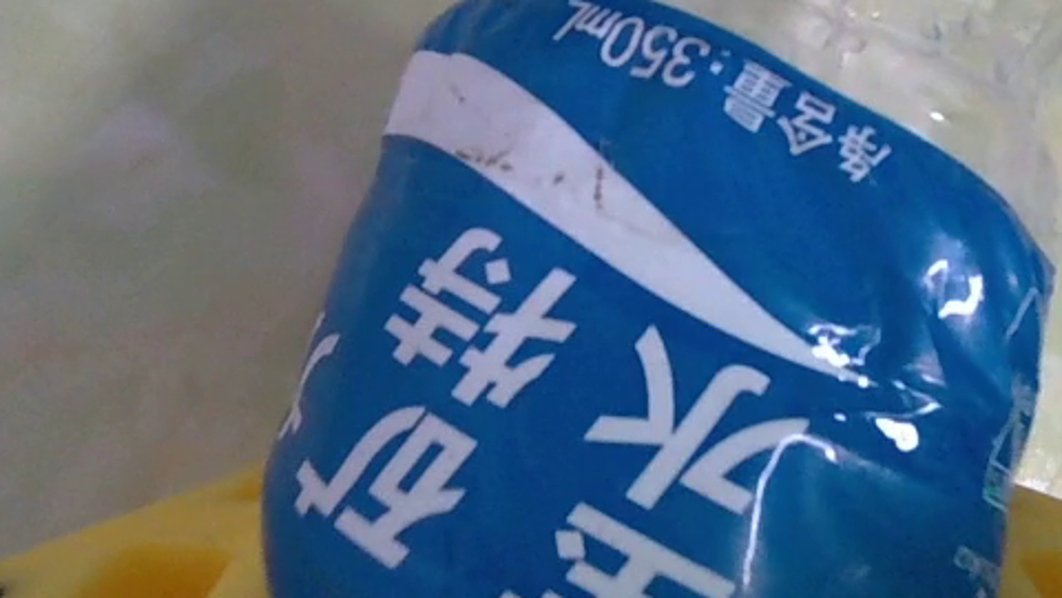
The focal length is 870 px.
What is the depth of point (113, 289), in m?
0.10
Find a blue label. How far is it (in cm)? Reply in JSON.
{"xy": [658, 426], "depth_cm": 5.1}
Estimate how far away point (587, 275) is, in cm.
5.4
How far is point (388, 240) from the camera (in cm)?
6.0
